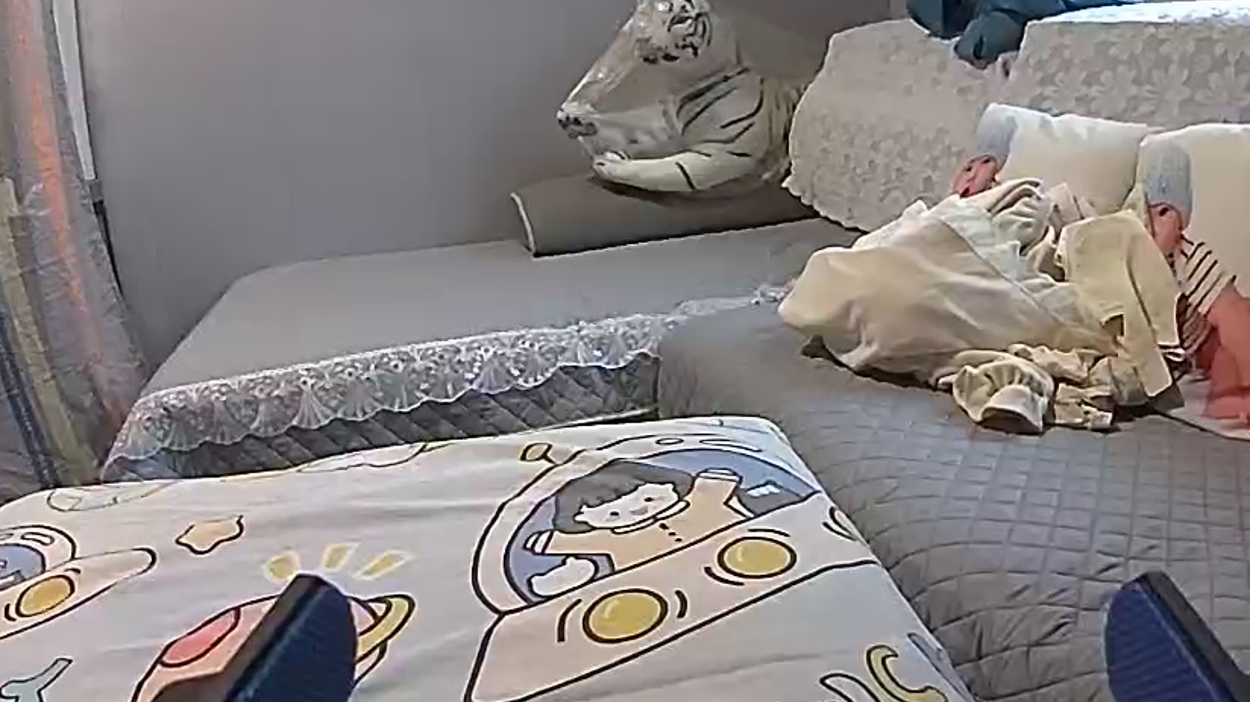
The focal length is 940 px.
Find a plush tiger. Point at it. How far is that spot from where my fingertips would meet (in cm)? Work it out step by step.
Where the fingertips would meet: pixel (742, 573), depth ≈ 12.9 cm
Plush tiger: pixel (672, 106), depth ≈ 230.5 cm
Forward = object depth - fingertip depth = 230.5 - 12.9 = 217.6 cm
Right of the fingertips ≈ -15.7 cm
Down from the fingertips ≈ -56.3 cm
Distance = √(forward² + right² + down²) = √(217.6² + (-15.7)² + (-56.3)²) = 225.3 cm
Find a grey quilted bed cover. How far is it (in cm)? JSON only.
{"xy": [1085, 504], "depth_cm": 81.3}
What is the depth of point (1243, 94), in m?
1.164
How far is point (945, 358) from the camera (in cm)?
113.0
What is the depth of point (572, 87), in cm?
241.7
